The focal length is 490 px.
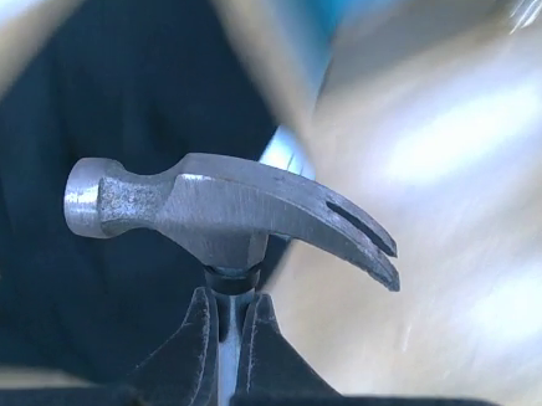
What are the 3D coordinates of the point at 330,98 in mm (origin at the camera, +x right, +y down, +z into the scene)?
(46, -81, 390)

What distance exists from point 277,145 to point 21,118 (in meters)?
0.178

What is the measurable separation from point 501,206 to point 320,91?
0.549 feet

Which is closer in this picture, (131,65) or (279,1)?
(131,65)

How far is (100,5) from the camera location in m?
0.391

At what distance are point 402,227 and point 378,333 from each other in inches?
3.32

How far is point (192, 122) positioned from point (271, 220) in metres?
0.249

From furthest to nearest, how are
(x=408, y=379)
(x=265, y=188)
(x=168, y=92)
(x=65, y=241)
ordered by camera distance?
(x=408, y=379) → (x=168, y=92) → (x=65, y=241) → (x=265, y=188)

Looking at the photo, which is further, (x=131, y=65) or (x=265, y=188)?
(x=131, y=65)

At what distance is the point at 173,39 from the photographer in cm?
37.8

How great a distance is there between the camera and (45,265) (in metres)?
0.327

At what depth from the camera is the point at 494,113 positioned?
1.268 feet

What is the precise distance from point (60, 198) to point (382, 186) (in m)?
0.234

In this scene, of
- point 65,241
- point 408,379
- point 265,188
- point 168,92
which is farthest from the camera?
point 408,379

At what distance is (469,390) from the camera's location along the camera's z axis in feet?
1.214

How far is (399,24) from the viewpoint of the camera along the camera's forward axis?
1.281 ft

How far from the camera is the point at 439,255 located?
379 mm

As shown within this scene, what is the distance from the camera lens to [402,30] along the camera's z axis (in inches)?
15.37

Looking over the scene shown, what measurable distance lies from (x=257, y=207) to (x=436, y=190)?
306 millimetres

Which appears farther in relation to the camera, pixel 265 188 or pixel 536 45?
pixel 536 45

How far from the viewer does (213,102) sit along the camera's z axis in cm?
36.2

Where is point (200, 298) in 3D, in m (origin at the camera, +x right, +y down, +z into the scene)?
(-0.019, 0.026, 0.128)

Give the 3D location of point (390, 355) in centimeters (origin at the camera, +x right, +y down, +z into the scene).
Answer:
(9.4, 11.9, 37.3)
